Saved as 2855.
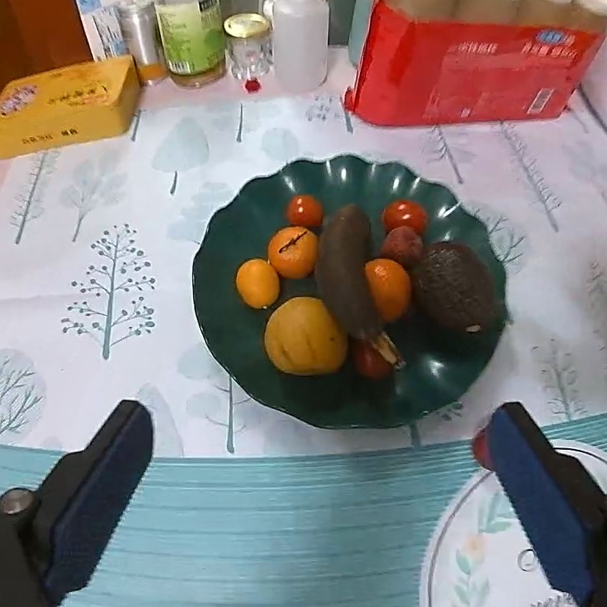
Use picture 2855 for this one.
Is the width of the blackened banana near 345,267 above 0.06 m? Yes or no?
No.
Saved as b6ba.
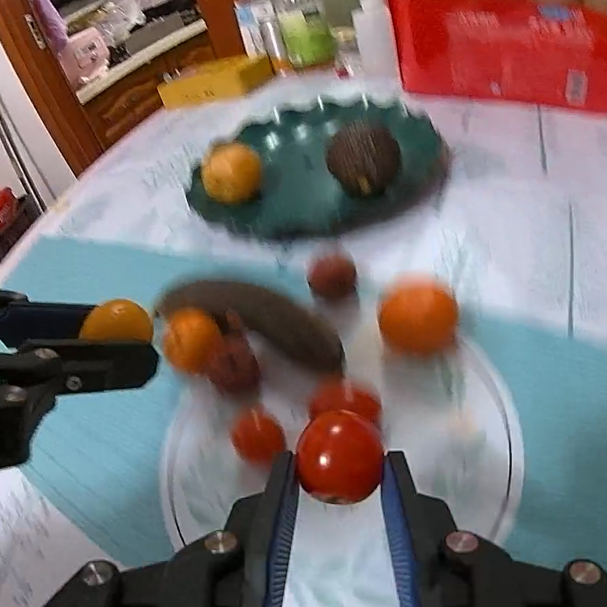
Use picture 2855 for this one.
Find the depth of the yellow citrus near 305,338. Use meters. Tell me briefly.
0.283 m.
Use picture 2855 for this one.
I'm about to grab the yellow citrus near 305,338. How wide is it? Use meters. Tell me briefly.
About 0.052 m, judging by the image.
